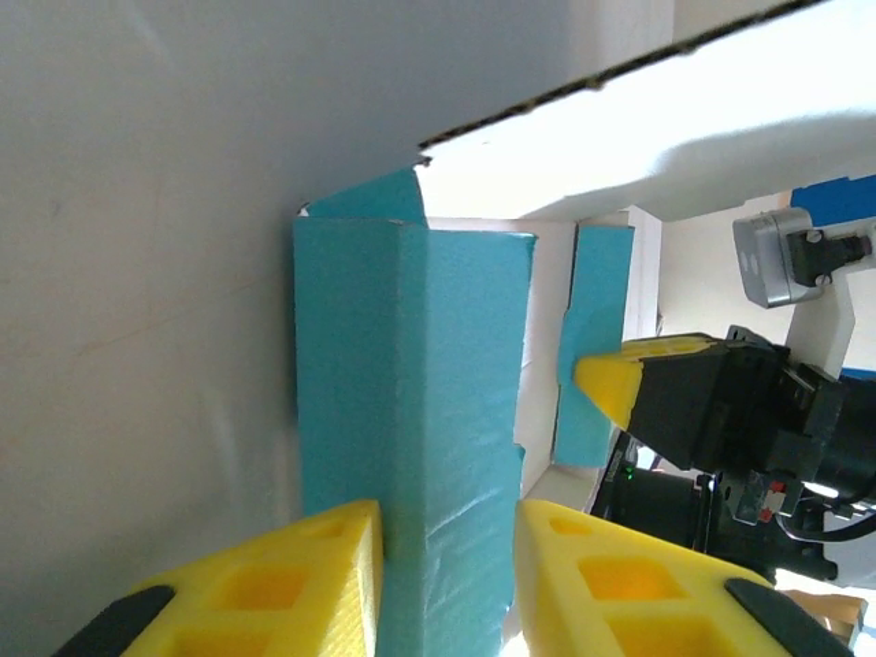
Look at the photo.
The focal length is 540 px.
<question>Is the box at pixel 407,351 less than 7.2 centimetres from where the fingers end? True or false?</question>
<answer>true</answer>
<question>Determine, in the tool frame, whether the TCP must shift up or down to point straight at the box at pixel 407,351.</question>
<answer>up</answer>
